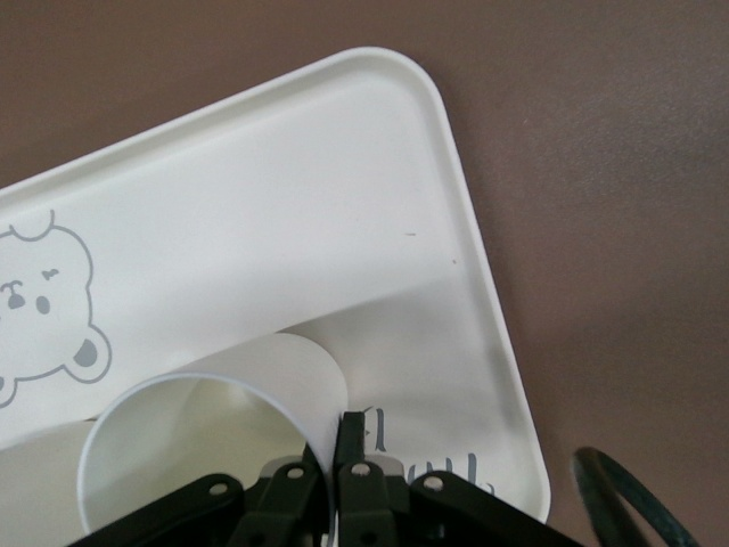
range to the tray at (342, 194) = 193 mm
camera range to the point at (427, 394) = 194 mm
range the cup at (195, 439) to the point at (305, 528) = 90 mm
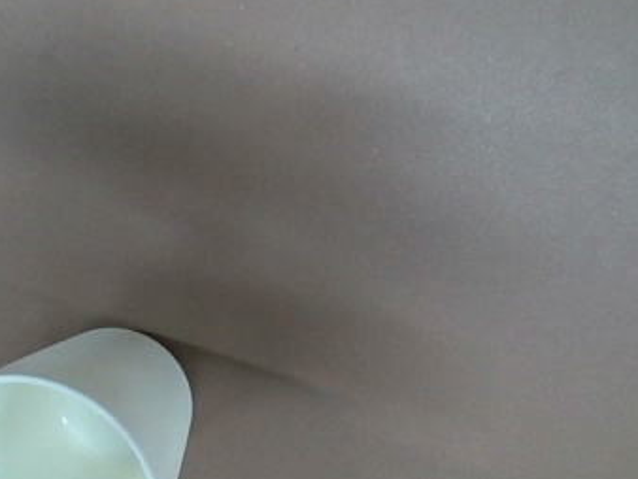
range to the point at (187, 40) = 242 mm
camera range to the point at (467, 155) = 243 mm
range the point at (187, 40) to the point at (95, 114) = 41 mm
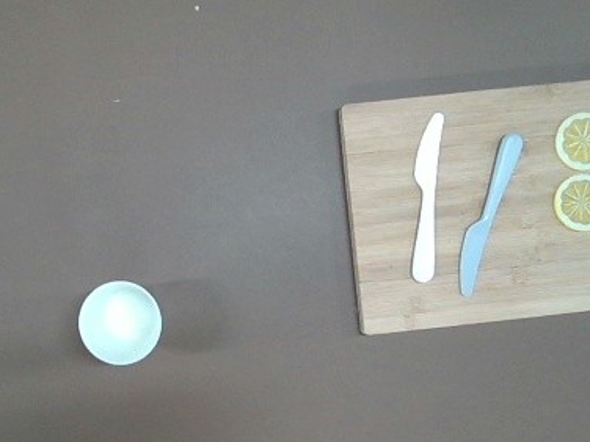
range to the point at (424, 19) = 670 mm
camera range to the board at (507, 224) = 651 mm
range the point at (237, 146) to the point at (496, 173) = 265 mm
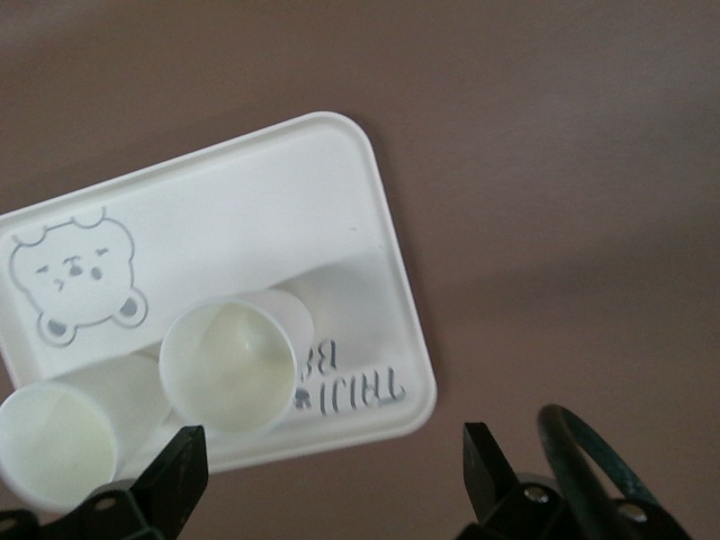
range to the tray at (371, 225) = 289 mm
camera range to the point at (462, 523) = 313 mm
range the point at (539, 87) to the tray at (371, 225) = 135 mm
